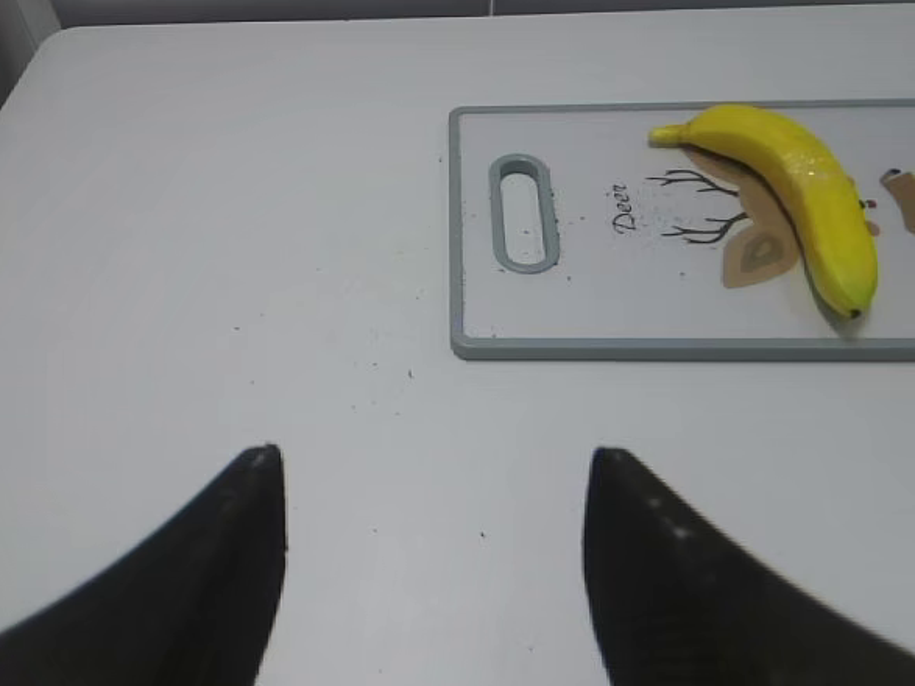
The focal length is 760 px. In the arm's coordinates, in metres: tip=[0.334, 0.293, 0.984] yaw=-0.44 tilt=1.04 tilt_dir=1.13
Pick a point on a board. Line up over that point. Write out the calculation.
Board: at (600, 245)
Spot straight below the gripper: below the image
Gap right in the image: about 0.108 m
Gap up in the image: about 0.274 m
Image right, in the arm's axes = (cos(yaw), sin(yaw)) = (cos(-0.44), sin(-0.44)) = (0.905, -0.426)
Image up, in the arm's axes = (-sin(yaw), cos(yaw)) = (0.426, 0.905)
Move = gap right * image right + gap up * image up = 0.108 * (0.905, -0.426) + 0.274 * (0.426, 0.905) = (0.214, 0.202) m
Goal = tip + move = (0.334, 0.293) + (0.214, 0.202) = (0.548, 0.495) m
Distance to move = sqrt(0.214^2 + 0.202^2) = 0.294 m
Already lined up (within 0.02 m)? 0.294 >= 0.02, so no
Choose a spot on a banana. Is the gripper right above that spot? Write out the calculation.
Banana: at (819, 198)
Spot straight below the gripper: below the image
Gap right in the image: about 0.228 m
Gap up in the image: about 0.281 m
Image right, in the arm's axes = (cos(yaw), sin(yaw)) = (cos(-0.44), sin(-0.44)) = (0.905, -0.426)
Image up, in the arm's axes = (-sin(yaw), cos(yaw)) = (0.426, 0.905)
Move = gap right * image right + gap up * image up = 0.228 * (0.905, -0.426) + 0.281 * (0.426, 0.905) = (0.326, 0.157) m
Goal = tip + move = (0.334, 0.293) + (0.326, 0.157) = (0.660, 0.450) m
Distance to move = sqrt(0.326^2 + 0.157^2) = 0.362 m
Lined up (within 0.02 m)? 0.362 >= 0.02, so no
